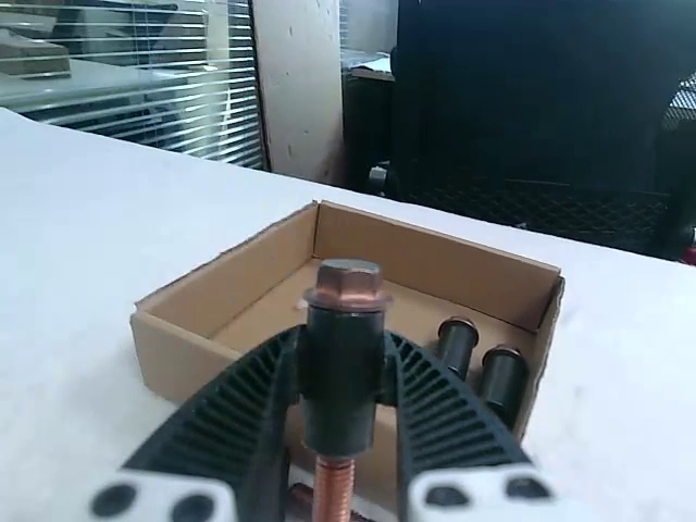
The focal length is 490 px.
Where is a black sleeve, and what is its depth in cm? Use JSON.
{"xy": [339, 408], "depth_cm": 11.8}
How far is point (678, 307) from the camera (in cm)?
33.0
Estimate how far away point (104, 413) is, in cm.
21.5
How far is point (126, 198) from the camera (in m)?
0.424
